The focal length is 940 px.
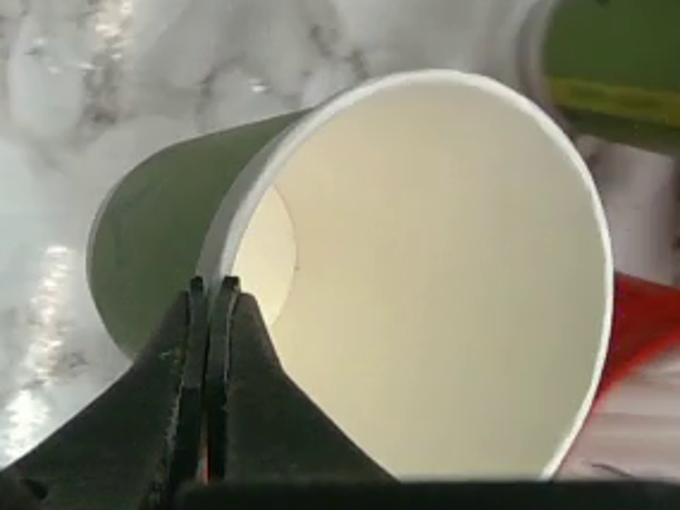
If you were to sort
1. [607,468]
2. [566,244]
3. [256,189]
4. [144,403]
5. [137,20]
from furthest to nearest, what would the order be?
[137,20] > [607,468] > [566,244] > [256,189] > [144,403]

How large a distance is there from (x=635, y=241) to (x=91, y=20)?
9.80 inches

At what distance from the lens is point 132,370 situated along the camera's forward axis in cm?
11.2

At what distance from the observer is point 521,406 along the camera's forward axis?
195 mm

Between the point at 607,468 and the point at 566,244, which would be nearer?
the point at 566,244

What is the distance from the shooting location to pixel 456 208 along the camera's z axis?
20.6cm

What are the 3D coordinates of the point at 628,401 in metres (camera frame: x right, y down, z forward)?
(0.078, 0.040, 0.265)

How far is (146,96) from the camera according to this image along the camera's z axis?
322 millimetres

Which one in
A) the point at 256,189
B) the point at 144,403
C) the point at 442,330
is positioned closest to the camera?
the point at 144,403

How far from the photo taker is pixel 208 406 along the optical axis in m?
0.10

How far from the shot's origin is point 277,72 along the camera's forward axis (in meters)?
0.34

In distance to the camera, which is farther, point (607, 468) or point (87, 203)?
point (87, 203)

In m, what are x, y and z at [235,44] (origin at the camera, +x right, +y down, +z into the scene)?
(-0.038, -0.076, 0.331)

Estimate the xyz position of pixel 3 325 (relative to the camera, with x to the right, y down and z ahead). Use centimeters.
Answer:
(-11.6, 2.4, 31.7)

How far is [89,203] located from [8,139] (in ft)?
0.12

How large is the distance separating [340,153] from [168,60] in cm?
13.0

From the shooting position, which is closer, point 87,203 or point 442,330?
point 442,330

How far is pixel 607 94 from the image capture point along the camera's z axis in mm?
329

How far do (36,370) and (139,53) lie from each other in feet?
0.38

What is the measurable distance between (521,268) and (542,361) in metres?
0.02

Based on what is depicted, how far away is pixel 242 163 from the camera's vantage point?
157 millimetres

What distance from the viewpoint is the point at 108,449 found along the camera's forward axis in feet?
0.28

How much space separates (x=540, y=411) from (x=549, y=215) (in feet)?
0.13
